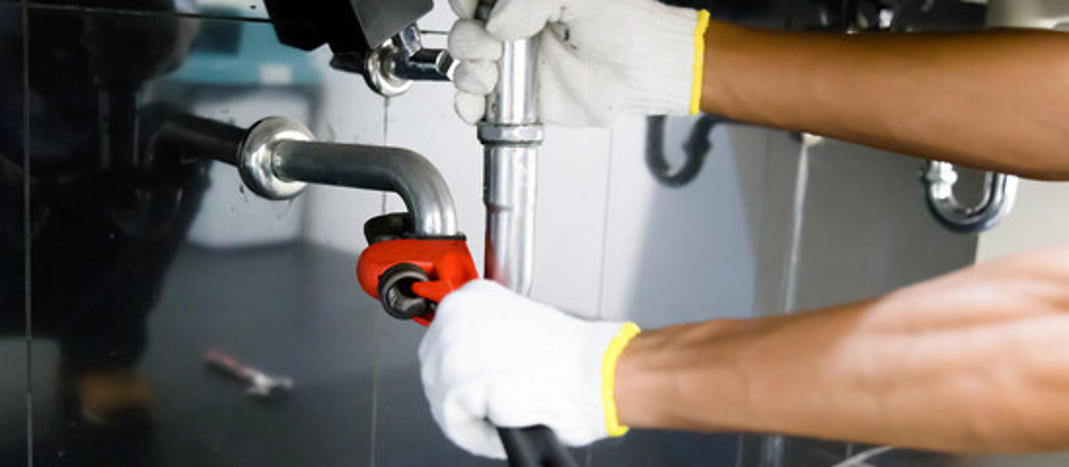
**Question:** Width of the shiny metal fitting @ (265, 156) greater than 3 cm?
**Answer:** yes

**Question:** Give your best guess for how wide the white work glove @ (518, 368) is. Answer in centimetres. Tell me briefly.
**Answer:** About 9.7 cm across.

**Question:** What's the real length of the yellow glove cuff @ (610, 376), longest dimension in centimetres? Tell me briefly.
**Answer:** It comes to about 7.1 cm.

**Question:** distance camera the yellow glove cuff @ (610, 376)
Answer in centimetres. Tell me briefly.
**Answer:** 93.2 cm or so.

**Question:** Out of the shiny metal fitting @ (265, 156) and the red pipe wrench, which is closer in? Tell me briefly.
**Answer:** The red pipe wrench is in front.

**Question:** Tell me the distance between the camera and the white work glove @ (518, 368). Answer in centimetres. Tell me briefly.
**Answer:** Approximately 92.6 cm.

